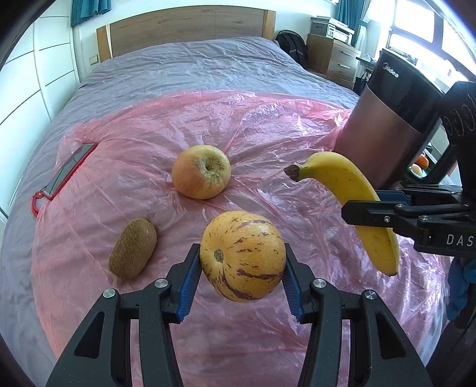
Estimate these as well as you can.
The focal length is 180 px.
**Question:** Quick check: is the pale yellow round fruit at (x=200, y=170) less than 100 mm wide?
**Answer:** Yes.

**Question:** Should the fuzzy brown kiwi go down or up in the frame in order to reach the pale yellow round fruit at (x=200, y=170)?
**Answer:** Up.

